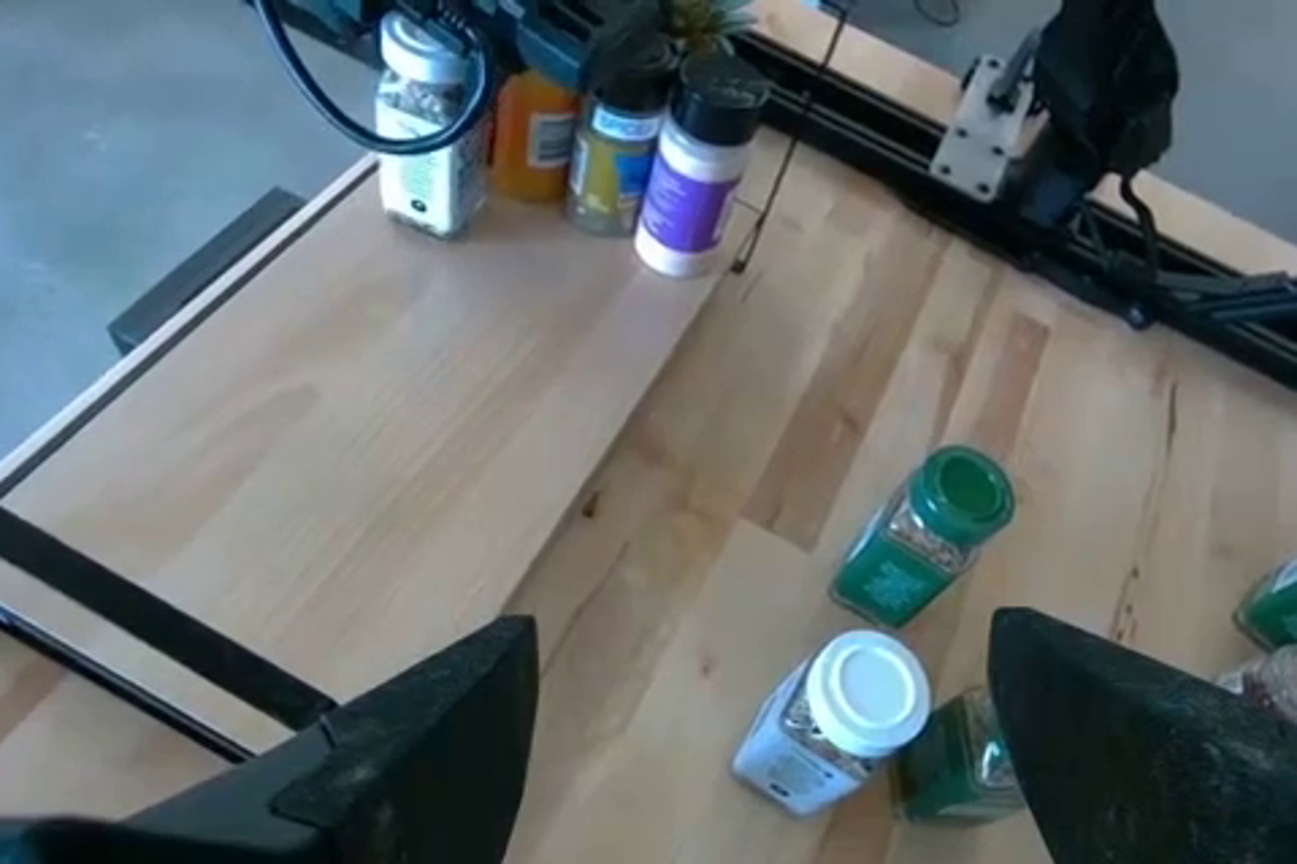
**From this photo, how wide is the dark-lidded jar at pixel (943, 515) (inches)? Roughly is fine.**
2in.

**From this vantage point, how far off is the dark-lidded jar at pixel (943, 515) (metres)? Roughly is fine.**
0.38m.

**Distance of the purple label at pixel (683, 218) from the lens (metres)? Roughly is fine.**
0.46m.

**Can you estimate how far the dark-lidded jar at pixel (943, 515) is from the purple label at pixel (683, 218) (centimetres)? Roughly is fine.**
21cm.

